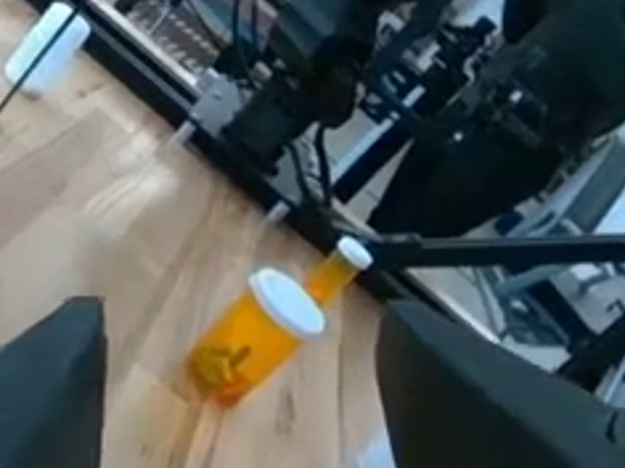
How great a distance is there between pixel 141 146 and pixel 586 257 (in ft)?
1.275

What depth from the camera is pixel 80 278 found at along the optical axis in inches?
17.66

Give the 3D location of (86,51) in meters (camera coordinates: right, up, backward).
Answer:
(-0.199, 0.160, -0.727)

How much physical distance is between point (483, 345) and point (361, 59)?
2.156ft

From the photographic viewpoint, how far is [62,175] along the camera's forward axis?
1.707 ft

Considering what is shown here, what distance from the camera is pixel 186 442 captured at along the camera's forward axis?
41.0 cm

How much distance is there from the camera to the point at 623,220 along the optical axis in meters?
4.425

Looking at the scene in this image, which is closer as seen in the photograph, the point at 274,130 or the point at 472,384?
the point at 472,384

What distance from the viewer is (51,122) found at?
0.567 metres

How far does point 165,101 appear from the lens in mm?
748

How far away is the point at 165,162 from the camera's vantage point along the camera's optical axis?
0.667m

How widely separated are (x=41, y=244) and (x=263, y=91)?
35.7cm

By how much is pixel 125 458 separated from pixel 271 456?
0.111 meters

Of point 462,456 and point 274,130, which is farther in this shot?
point 274,130

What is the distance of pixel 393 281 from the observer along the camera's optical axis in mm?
804

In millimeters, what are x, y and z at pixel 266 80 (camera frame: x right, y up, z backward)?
(-43, 137, -763)

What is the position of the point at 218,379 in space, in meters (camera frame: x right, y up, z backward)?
(-0.051, -0.077, -0.457)

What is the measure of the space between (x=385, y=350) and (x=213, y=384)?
36.5 cm

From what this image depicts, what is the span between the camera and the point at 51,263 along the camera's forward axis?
0.439 metres

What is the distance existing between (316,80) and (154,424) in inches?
16.06
